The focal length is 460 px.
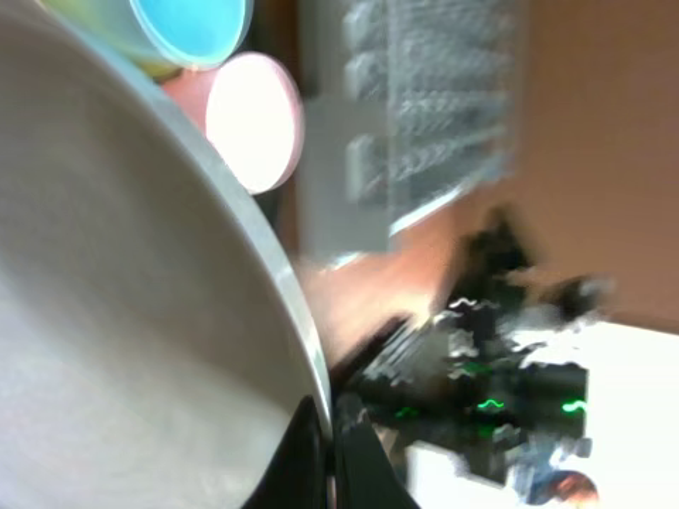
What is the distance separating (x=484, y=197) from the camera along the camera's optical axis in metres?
0.85

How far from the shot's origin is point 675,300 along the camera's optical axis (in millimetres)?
756

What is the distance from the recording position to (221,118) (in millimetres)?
257

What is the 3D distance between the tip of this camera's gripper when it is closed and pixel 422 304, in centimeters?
73.9

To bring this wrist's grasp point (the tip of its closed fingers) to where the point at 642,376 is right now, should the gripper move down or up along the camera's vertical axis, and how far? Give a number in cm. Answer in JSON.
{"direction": "down", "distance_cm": 18.2}

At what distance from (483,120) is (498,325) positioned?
0.35 metres

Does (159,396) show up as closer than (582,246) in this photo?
Yes

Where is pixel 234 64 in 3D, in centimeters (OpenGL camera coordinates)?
(-5.8, 10.5, -25.3)

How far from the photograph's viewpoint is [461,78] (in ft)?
1.92

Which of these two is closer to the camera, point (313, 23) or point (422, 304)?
point (313, 23)

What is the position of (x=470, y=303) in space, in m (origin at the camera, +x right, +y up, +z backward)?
(0.120, -0.045, -0.423)

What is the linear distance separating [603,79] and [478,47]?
0.23m

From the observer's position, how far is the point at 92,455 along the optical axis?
0.424 ft

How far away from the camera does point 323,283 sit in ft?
1.70

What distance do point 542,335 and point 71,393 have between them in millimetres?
392

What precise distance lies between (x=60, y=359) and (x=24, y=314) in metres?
0.02

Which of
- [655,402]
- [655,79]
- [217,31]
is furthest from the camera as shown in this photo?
[655,402]

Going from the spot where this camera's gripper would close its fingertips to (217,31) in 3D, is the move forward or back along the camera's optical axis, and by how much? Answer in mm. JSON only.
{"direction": "forward", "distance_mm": 143}

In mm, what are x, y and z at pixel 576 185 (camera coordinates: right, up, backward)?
(399, 116, -774)

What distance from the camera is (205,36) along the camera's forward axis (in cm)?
23.2

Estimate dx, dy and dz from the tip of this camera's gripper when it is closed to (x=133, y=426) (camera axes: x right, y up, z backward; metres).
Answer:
(-0.056, -0.014, -0.033)

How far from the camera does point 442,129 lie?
540 millimetres

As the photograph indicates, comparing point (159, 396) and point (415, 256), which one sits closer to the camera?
point (159, 396)

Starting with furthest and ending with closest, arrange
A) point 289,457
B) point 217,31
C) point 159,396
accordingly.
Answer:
1. point 217,31
2. point 159,396
3. point 289,457

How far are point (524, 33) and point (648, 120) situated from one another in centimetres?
23.8

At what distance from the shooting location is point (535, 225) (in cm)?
81.9

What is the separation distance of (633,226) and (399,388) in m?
0.51
